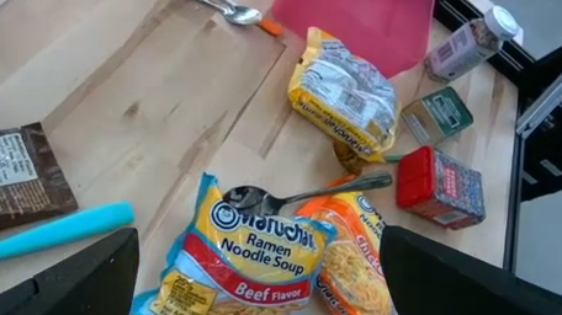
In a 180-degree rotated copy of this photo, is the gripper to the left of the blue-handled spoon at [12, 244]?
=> yes
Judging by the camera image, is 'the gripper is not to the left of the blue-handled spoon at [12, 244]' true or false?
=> true
